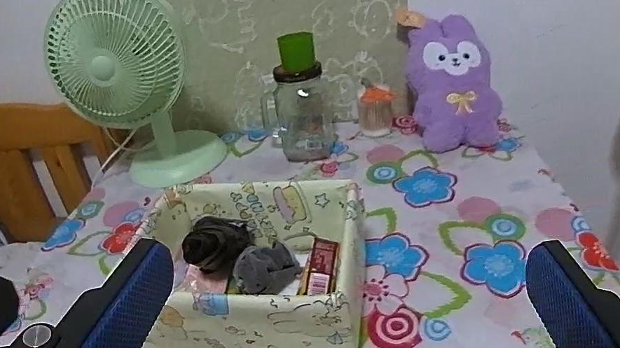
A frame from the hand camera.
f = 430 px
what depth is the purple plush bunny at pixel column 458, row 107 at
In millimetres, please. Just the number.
611
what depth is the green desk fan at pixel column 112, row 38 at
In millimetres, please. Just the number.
477
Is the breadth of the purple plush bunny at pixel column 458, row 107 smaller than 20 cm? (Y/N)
Y
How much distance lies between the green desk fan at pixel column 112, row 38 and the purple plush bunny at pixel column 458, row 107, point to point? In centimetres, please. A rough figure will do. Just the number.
48
